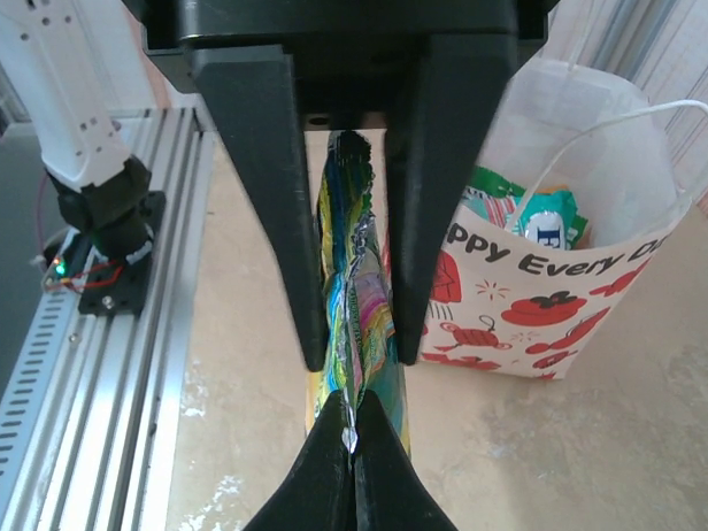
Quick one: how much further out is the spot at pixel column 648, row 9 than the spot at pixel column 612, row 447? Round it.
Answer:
26 cm.
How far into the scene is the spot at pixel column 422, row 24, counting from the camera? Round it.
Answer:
9 cm.
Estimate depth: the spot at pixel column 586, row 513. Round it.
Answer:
40 cm.
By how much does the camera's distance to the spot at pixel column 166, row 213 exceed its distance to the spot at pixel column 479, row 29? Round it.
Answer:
53 cm.
